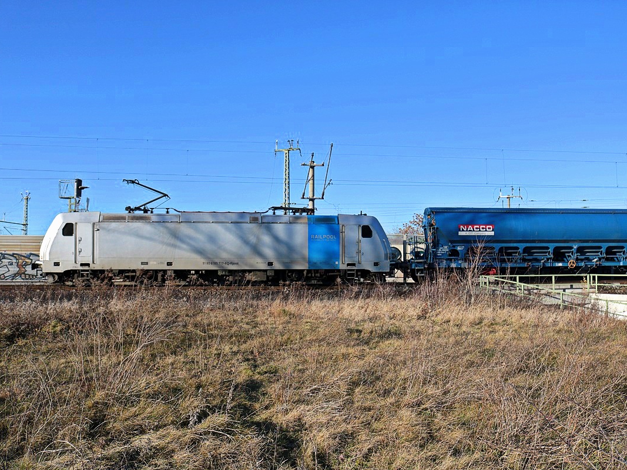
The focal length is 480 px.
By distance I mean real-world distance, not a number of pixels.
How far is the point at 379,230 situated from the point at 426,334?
10.4 m

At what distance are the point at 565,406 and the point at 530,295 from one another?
34.7 feet

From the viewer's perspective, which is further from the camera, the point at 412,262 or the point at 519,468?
the point at 412,262

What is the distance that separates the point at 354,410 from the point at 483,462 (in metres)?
1.47

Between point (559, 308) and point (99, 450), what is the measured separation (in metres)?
11.5

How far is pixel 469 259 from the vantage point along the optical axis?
2054 centimetres

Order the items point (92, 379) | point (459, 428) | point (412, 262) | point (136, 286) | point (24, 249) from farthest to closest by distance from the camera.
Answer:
point (24, 249)
point (412, 262)
point (136, 286)
point (92, 379)
point (459, 428)

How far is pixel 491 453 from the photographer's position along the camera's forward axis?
440 cm

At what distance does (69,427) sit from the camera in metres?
4.59

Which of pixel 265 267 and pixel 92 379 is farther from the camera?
pixel 265 267

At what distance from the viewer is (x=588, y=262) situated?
21.8 metres

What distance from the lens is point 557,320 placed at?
425 inches

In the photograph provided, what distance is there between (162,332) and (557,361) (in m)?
6.19

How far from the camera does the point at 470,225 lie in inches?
840

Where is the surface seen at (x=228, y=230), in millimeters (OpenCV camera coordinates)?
(-3299, -191, 18756)

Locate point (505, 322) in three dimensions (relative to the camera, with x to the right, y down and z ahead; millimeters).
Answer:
(4417, 2008, 10857)

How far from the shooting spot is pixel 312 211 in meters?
20.1

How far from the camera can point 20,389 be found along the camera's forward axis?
539 centimetres

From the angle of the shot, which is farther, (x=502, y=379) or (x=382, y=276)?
(x=382, y=276)

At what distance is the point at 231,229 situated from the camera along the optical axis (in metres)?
18.8

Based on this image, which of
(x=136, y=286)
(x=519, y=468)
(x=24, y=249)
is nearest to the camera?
(x=519, y=468)

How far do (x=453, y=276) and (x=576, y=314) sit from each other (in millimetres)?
5567

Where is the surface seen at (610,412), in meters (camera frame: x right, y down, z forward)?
(3.36, 2.01, 5.31)
